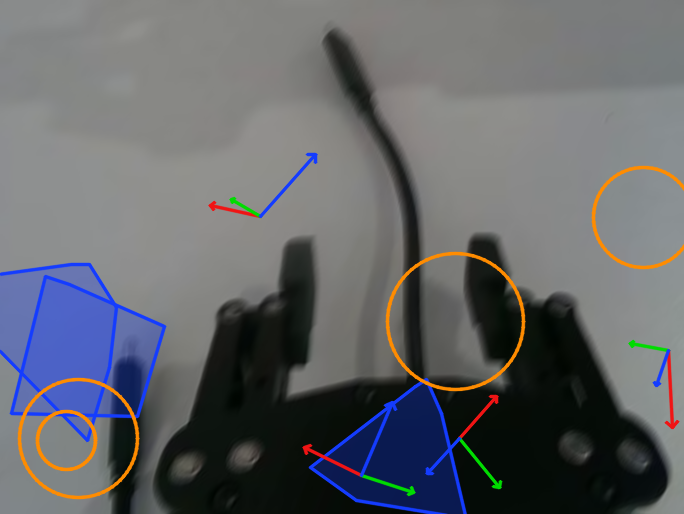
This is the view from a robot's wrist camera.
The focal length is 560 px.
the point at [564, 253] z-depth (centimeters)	19.3
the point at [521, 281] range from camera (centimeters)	19.1
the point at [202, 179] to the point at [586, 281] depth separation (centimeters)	3.9
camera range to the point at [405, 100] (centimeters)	22.8
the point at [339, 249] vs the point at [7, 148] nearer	point at [339, 249]
